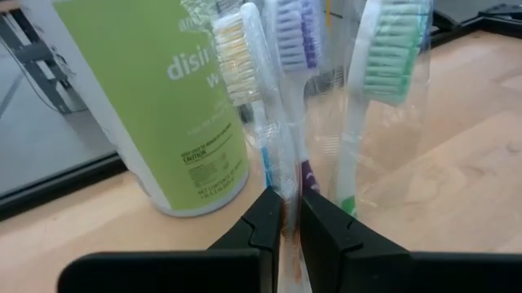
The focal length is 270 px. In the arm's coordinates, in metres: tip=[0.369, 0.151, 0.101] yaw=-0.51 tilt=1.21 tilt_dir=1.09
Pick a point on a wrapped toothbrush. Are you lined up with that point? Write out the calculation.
Wrapped toothbrush: pixel (260, 106)
Going straight down, the gripper lands at: (287, 195)
Offset right in the picture ≈ -0.007 m
Offset up in the picture ≈ 0.004 m
Picture right, in the arm's axes = (cos(yaw), sin(yaw)) = (cos(-0.51), sin(-0.51)) = (0.873, -0.488)
Picture up, in the arm's axes = (-sin(yaw), cos(yaw)) = (0.488, 0.873)
Move = offset right · picture right + offset up · picture up = -0.007 · (0.873, -0.488) + 0.004 · (0.488, 0.873) = (-0.004, 0.007) m
Target = tip + move = (0.369, 0.151) + (-0.004, 0.007) = (0.365, 0.158) m
Length of the move = √((-0.004)² + 0.007²) = 0.008 m
Lined up (within 0.02 m)? 0.008 < 0.02, so yes
